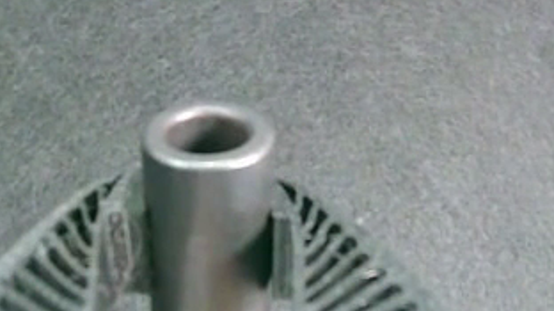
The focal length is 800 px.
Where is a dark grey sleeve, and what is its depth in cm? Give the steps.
Location: (208, 219)
Edge pixels: (146, 233), (265, 233)
Size in pixels = 265 - 146 = 119 px
True size: about 1.8 cm
Distance = focal length * true size / size in pixels = 800 * 1.8 / 119 = 12.1 cm
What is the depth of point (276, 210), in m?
0.123
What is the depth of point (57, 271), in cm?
10.5
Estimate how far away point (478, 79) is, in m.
0.231
